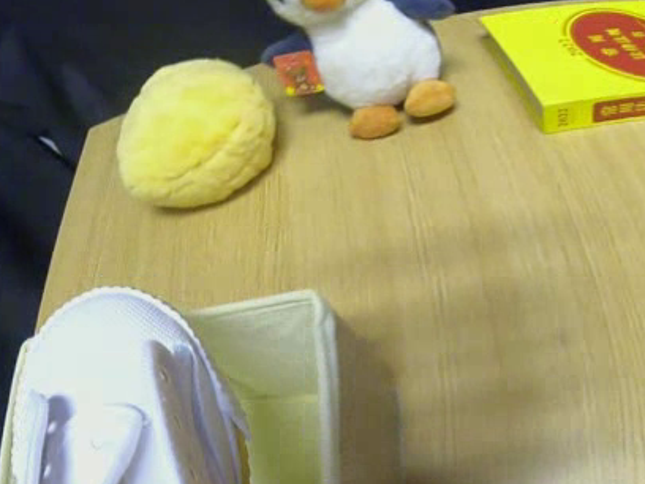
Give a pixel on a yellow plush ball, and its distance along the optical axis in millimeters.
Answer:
(196, 135), 442 millimeters

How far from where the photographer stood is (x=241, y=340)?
268 mm

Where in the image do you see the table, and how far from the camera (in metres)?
(584,258), 0.367 metres

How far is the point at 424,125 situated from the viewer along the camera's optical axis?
1.623ft

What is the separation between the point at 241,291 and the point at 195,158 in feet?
0.469

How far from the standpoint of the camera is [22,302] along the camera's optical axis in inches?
35.31

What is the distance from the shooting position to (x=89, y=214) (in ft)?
1.979

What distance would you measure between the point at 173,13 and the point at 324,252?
531 millimetres

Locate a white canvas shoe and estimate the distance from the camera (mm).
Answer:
[117, 440], 108 mm

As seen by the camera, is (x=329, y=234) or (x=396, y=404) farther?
(x=329, y=234)

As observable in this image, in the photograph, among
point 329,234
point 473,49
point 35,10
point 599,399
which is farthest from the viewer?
point 35,10

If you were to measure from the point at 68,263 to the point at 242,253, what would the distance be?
245 millimetres

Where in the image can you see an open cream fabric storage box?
[354, 416]

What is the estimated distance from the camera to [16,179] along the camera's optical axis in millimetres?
854

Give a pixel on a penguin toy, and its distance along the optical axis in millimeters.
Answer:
(359, 34), 434 millimeters

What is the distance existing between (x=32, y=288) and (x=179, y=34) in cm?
63.1

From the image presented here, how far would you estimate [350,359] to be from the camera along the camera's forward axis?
9.43 inches

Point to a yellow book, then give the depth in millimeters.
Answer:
[617, 60], 417 millimeters

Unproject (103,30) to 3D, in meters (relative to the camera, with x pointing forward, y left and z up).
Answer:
(0.727, 0.329, 0.407)

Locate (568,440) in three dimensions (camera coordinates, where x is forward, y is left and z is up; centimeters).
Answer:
(29.8, -17.2, -14.2)

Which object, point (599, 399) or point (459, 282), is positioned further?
point (459, 282)

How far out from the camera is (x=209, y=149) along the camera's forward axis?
45.0 cm

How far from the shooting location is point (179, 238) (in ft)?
1.708
